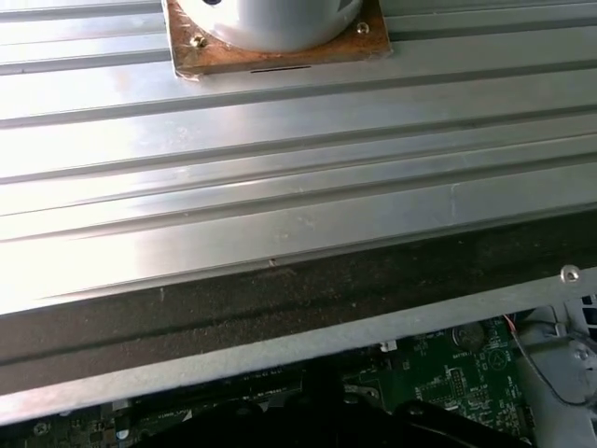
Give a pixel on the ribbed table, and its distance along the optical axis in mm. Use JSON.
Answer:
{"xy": [279, 187], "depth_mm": 252}

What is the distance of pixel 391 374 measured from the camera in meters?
0.22

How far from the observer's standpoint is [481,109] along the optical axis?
0.28 m

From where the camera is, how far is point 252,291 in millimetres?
69

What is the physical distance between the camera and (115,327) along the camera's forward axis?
65 mm

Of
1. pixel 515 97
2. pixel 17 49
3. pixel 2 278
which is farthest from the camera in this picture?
pixel 515 97

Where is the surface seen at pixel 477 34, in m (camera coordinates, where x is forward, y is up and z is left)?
(0.295, 0.157, -0.144)

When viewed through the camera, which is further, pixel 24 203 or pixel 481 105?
pixel 481 105

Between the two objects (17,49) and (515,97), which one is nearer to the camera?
(17,49)

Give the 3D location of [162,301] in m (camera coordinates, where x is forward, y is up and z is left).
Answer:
(0.067, -0.013, 0.025)

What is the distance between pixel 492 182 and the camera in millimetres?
271

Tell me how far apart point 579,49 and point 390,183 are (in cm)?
21.1

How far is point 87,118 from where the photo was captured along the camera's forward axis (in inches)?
9.69

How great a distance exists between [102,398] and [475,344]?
0.702 feet

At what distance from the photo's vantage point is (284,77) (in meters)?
0.27

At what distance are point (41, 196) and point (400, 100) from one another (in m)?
0.26

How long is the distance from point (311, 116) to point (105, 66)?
14.7 cm

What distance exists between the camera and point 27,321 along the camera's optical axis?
6.3 centimetres
